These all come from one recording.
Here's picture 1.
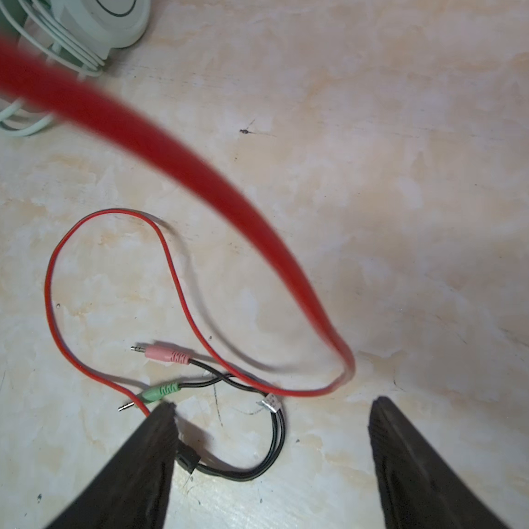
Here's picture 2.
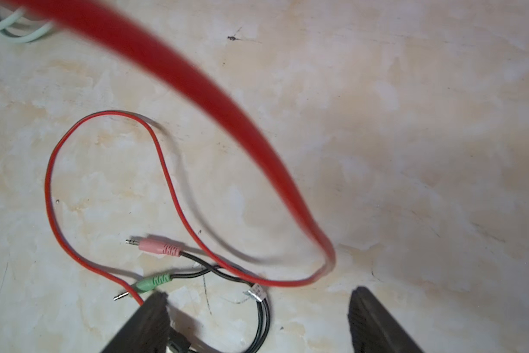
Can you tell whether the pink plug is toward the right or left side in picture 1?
Left
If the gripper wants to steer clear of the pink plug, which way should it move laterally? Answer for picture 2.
Right
